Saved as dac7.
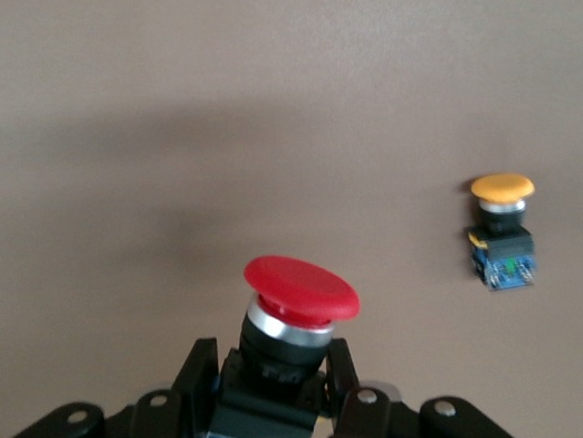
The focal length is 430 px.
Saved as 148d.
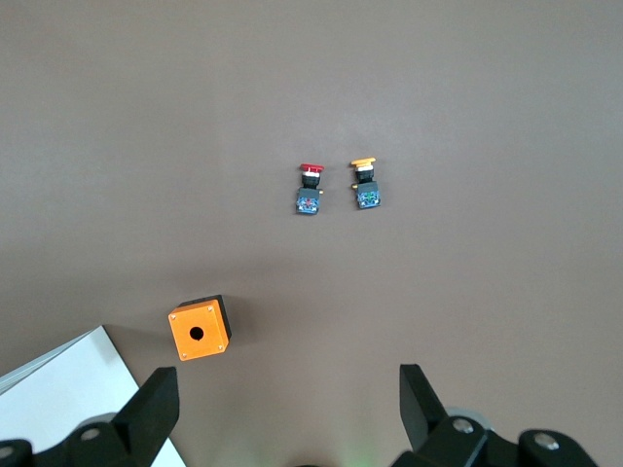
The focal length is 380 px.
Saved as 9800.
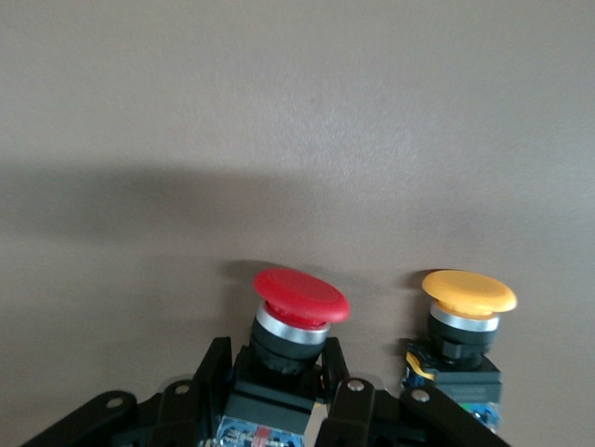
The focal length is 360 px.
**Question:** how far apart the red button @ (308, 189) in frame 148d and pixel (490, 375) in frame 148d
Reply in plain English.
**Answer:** Approximately 0.456 m.

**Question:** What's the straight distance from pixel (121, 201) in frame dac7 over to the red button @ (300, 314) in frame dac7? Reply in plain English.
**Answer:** roughly 0.217 m

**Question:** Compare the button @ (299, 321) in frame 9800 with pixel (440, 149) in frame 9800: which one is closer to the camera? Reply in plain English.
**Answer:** The closer one is the button @ (299, 321) in frame 9800.

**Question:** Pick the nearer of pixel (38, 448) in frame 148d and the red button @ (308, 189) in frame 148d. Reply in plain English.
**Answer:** Pixel (38, 448) in frame 148d is closer to the camera.

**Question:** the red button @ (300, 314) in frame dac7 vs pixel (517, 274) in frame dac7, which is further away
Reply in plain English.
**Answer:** I think pixel (517, 274) in frame dac7.

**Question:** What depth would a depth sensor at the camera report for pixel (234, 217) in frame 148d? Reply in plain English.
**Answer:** Close to 0.618 m.

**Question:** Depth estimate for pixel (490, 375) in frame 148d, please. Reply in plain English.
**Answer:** Roughly 0.658 m from the viewpoint.

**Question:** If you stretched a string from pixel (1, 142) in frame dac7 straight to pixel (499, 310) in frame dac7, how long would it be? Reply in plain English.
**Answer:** Roughly 0.378 m in a straight line.

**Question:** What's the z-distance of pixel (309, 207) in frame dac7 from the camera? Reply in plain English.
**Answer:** About 0.305 m.

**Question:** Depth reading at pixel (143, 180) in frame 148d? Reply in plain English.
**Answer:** Close to 0.608 m.

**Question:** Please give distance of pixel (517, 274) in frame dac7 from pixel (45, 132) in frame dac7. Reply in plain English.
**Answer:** The distance is about 0.335 m.

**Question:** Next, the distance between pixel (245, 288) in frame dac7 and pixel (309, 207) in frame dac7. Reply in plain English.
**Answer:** Just about 0.079 m.

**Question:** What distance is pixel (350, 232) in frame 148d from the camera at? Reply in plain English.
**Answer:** Around 0.624 m.

